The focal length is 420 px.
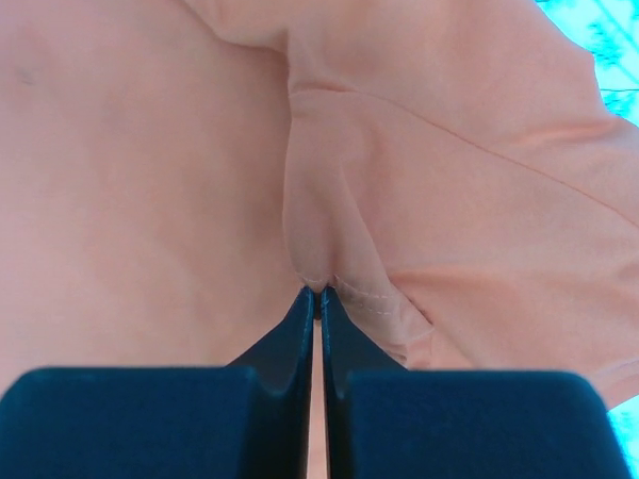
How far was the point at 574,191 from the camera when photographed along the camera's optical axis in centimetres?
16.9

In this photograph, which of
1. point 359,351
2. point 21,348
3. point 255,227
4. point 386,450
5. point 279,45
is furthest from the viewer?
point 21,348

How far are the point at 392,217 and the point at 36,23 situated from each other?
0.510ft

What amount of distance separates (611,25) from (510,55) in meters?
0.04

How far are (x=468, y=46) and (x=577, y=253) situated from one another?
0.323 ft

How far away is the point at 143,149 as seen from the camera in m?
0.17

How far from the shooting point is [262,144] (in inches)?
6.76

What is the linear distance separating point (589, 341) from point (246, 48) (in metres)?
0.20

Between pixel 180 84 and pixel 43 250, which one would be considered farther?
pixel 43 250

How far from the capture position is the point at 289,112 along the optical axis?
0.547 feet

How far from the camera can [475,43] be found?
148 mm

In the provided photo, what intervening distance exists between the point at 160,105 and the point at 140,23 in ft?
0.10

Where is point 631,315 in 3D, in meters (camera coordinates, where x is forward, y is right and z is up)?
(0.187, 0.142, -0.035)

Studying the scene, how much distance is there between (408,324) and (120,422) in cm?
16.2

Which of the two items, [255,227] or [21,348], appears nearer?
[255,227]

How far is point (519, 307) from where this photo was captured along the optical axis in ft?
0.60

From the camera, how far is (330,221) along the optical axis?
0.530 ft

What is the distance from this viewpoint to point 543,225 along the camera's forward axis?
0.17 metres

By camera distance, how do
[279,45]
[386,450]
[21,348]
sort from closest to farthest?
[386,450] < [279,45] < [21,348]

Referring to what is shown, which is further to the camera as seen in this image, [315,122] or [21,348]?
[21,348]

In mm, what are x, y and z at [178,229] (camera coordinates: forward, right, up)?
(188, -63, 5)

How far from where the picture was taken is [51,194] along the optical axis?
7.20 inches

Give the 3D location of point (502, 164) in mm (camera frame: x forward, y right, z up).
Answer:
(166, 73, 30)
